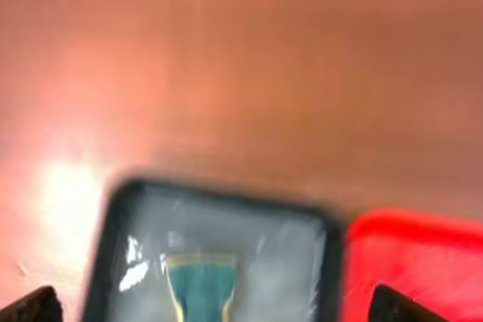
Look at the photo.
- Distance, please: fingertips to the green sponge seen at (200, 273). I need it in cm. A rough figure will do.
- 18 centimetres
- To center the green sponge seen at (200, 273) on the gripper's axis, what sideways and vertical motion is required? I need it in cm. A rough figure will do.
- left by 1 centimetre / down by 11 centimetres
